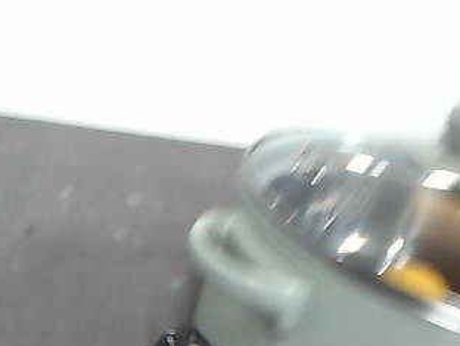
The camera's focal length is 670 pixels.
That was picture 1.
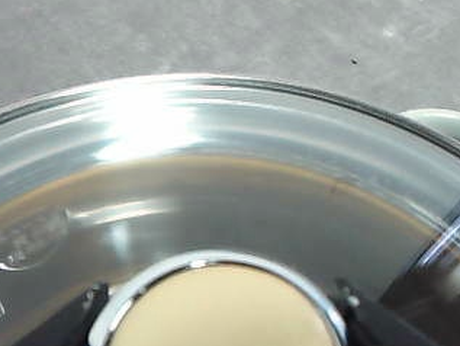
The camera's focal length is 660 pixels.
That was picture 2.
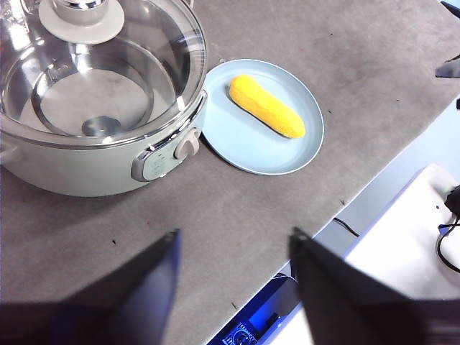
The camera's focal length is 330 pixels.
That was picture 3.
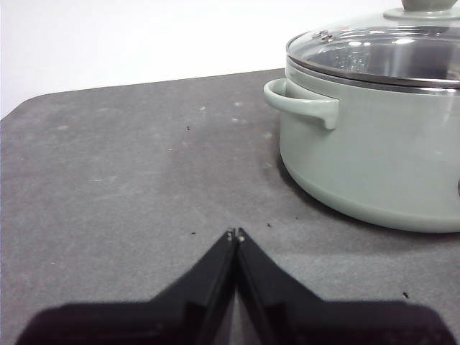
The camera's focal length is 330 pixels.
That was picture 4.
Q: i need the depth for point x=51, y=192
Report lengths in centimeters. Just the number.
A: 38.6
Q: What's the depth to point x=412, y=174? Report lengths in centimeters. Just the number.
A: 24.2
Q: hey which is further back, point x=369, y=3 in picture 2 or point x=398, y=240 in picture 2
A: point x=369, y=3 in picture 2
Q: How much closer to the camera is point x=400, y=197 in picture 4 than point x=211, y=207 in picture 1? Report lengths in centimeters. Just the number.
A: 41.3
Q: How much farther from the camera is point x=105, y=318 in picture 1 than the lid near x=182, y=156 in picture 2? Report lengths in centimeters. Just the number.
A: 26.9
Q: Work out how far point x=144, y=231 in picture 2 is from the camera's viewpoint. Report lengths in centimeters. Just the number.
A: 17.7
